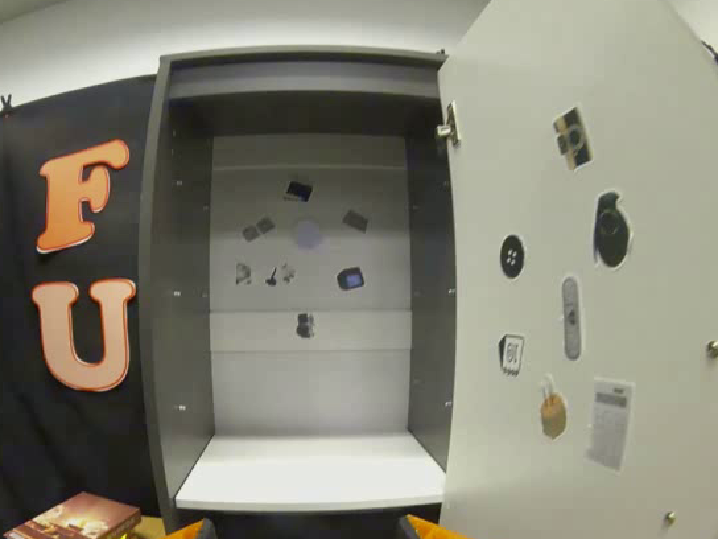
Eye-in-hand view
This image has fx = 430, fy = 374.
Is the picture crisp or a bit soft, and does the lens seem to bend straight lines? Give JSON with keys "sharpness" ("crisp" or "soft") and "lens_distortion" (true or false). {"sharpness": "soft", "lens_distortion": true}
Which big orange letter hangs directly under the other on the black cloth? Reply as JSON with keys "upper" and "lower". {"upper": "F", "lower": "U"}
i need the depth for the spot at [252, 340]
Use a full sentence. The camera's distance to the spot at [252, 340] comes out to 69.7 cm.
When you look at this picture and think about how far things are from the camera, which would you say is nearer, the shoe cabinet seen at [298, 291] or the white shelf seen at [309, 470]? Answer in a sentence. Between the shoe cabinet seen at [298, 291] and the white shelf seen at [309, 470], the one closer to the camera is the white shelf.
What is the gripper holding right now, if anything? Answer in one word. Nothing
